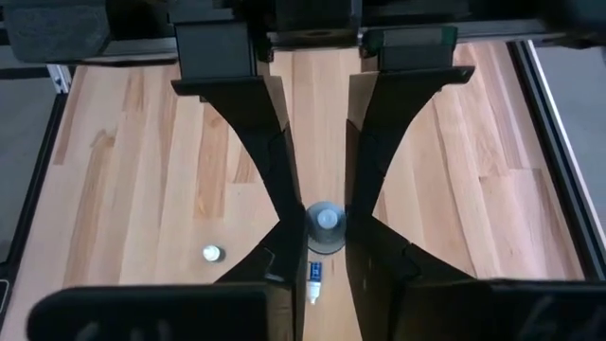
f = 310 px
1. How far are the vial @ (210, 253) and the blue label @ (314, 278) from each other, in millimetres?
128
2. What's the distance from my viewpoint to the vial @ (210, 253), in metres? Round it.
0.36
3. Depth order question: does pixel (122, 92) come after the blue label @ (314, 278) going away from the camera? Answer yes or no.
yes
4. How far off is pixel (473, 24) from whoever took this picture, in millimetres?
97
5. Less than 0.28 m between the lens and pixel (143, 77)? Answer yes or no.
no
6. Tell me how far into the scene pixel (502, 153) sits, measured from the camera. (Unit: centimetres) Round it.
43
